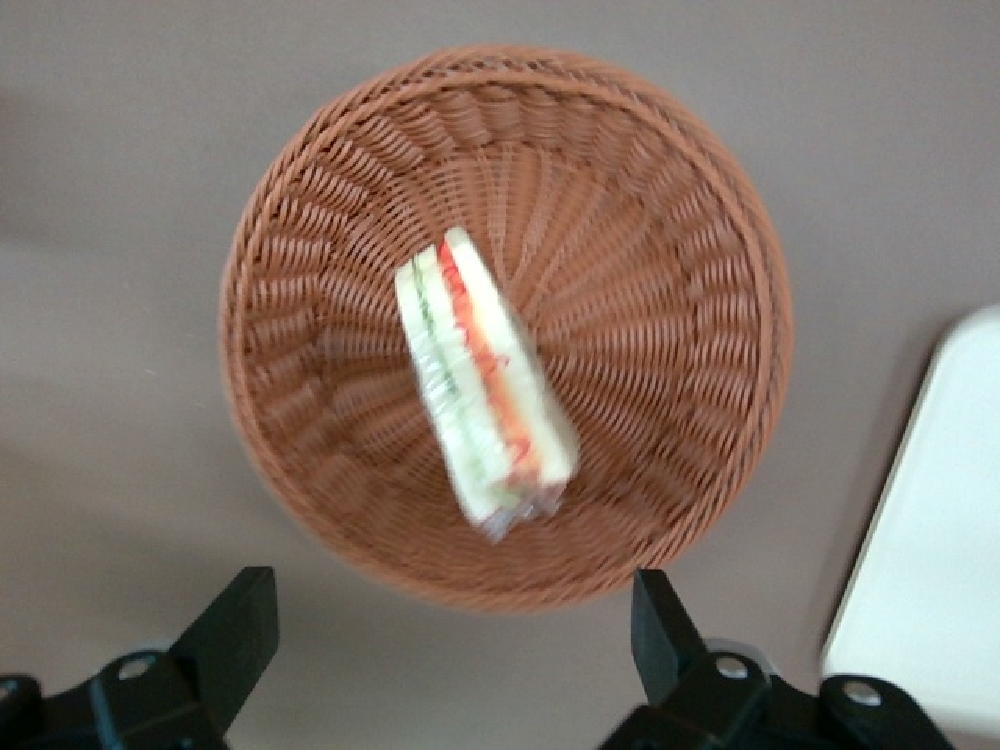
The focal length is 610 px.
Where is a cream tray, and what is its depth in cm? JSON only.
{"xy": [938, 547], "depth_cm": 38.1}
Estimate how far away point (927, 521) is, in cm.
37.7
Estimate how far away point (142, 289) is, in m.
0.358
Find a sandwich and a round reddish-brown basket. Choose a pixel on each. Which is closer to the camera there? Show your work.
Sandwich: at (482, 377), depth ≈ 27.2 cm
Round reddish-brown basket: at (314, 205), depth ≈ 31.6 cm
Depths: 27.2 < 31.6
Closer: sandwich
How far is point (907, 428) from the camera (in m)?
0.366
